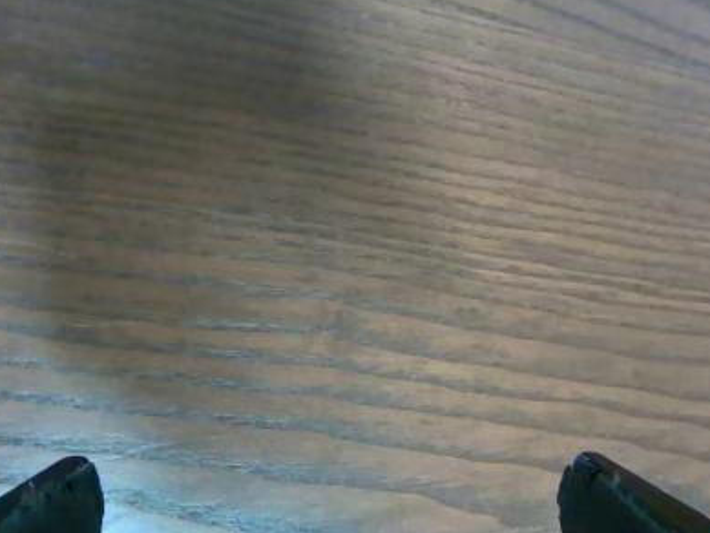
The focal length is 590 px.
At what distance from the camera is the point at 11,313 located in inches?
6.66

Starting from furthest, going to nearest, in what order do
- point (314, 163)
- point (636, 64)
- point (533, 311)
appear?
1. point (636, 64)
2. point (533, 311)
3. point (314, 163)

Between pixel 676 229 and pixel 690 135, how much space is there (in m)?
0.042

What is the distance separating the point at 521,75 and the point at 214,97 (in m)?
0.119

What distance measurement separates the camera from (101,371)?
176 millimetres

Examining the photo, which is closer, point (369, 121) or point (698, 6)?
point (369, 121)

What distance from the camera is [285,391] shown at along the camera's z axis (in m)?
0.195

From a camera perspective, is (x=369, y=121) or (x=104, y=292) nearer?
(x=104, y=292)

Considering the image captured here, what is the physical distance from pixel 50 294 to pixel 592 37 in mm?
226

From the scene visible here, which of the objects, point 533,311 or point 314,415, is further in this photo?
point 533,311

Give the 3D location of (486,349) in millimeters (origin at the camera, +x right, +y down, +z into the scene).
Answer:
(48, 31, 221)

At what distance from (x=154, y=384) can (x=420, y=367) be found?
91mm

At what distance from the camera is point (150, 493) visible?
17.9 centimetres

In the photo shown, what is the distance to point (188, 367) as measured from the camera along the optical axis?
185mm

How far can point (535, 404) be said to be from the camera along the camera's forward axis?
227mm

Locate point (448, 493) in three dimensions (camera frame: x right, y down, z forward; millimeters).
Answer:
(33, 82, 212)

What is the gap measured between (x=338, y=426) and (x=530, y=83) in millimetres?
150

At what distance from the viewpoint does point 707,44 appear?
268 mm

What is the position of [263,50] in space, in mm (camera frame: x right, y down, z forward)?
(-31, -73, 200)

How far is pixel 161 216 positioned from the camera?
185 mm

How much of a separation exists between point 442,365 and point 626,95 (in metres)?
0.139

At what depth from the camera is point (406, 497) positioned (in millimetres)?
207

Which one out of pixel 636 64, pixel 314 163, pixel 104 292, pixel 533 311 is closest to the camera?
pixel 104 292
